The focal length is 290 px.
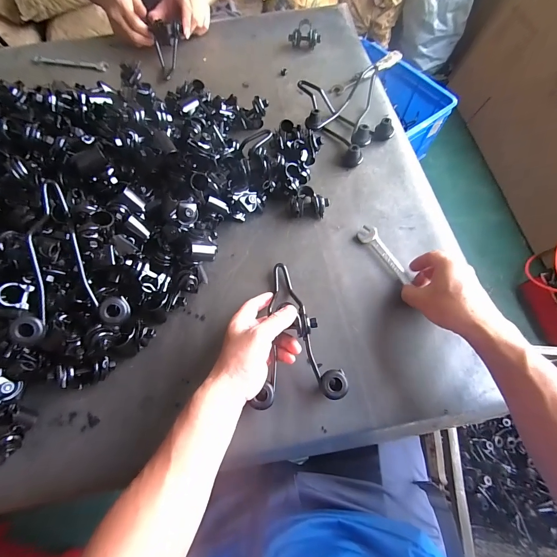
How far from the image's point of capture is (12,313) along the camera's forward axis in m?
0.347

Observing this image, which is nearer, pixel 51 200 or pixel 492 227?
pixel 51 200

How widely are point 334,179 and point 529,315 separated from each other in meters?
1.149

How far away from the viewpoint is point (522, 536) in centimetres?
77.6

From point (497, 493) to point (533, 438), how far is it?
0.773 m

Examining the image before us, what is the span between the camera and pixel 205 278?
0.441 metres

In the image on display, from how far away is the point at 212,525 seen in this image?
1.342ft

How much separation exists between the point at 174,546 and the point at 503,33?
6.813ft

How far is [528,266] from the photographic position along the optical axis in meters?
1.193

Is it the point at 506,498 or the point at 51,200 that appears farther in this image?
the point at 506,498

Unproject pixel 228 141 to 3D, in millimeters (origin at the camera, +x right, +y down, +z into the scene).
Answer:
(-89, -245, 526)

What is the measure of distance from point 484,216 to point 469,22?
3.511 feet

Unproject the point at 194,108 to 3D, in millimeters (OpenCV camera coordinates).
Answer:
(-149, -303, 526)

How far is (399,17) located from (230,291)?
194.2 centimetres

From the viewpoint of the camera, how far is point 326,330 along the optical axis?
15.89 inches

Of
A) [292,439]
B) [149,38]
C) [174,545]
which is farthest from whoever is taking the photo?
[149,38]

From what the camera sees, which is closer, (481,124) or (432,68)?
(481,124)

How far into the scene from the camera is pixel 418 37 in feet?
5.040

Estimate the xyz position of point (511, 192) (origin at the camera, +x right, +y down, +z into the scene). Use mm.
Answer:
(1113, -409, 1405)

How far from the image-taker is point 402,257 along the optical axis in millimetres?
451

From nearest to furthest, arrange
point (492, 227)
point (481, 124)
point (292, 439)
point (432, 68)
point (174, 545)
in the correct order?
point (174, 545), point (292, 439), point (492, 227), point (481, 124), point (432, 68)

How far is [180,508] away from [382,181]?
52.5cm

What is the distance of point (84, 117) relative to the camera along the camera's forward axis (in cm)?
43.6
